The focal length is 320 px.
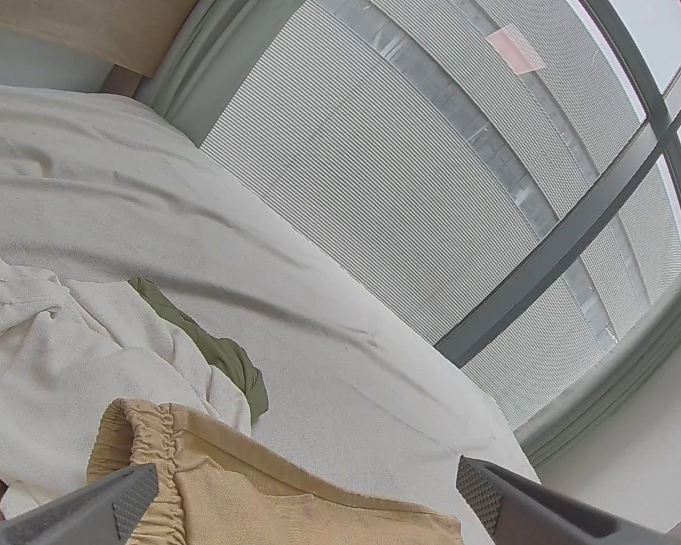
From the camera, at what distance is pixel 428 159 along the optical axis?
3.354 feet

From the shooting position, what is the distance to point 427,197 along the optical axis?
1058 mm

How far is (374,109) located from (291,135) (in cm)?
27.0

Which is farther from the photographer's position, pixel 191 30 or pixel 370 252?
pixel 370 252

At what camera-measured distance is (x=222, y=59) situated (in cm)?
74.2

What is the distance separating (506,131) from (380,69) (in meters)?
0.47

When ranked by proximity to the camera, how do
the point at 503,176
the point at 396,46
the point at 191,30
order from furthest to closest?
the point at 503,176
the point at 396,46
the point at 191,30

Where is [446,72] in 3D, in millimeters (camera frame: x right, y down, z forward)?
(356, -651, 955)

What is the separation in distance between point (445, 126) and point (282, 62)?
54.7cm

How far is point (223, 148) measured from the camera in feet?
3.18

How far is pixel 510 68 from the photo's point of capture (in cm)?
94.4

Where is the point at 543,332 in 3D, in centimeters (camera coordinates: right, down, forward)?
(91.0, 24.6, 130.5)

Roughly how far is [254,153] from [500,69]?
0.87 m

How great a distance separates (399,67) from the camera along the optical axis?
925 mm

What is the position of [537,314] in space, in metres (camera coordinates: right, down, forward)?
(0.860, 0.165, 1.290)

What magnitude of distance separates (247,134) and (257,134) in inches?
1.34

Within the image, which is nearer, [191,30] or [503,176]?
[191,30]

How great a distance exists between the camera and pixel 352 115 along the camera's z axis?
965 mm

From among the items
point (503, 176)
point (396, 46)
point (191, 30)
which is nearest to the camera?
point (191, 30)

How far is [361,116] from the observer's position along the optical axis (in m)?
0.96

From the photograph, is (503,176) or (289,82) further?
(503,176)

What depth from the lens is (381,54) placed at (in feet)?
3.00

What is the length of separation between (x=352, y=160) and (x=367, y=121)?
0.424 ft
